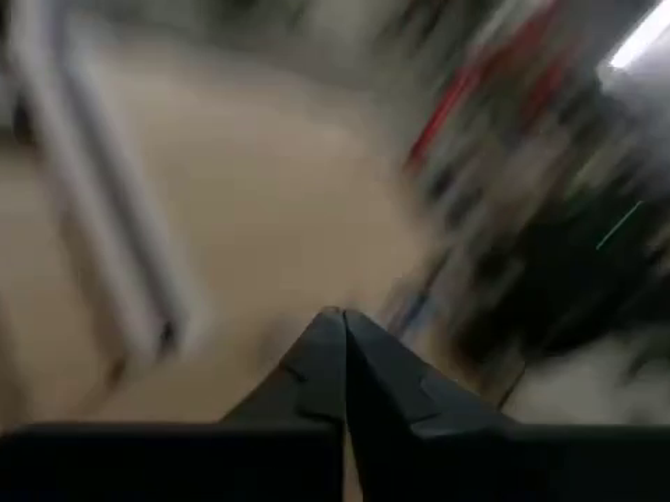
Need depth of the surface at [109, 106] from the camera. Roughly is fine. 24 centimetres.
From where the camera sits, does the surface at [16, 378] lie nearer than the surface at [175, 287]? No.
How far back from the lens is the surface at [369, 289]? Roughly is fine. 61 centimetres.
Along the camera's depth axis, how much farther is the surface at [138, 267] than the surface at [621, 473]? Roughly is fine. 17 centimetres.
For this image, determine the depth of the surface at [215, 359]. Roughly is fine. 39 centimetres.
